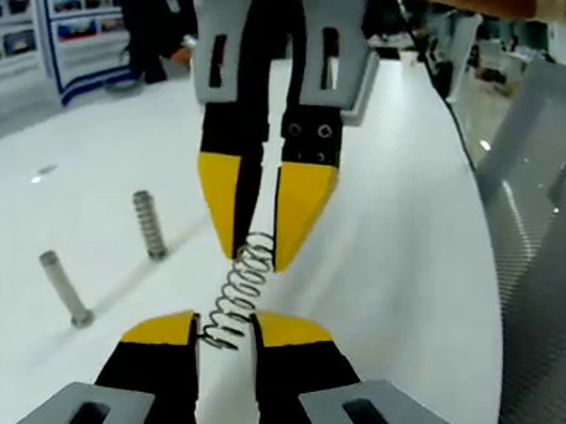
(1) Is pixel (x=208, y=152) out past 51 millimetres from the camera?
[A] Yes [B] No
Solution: A
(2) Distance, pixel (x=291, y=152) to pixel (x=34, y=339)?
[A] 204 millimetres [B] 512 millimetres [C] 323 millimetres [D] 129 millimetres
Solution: A
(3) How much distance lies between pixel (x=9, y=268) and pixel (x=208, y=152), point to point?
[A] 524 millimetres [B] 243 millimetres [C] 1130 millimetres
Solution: B
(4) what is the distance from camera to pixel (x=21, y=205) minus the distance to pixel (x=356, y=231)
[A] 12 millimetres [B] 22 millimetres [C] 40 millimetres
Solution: C
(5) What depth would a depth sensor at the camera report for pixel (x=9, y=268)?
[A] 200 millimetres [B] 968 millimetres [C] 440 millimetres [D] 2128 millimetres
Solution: A
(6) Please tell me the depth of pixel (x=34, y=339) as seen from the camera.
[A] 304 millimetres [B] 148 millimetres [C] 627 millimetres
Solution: B
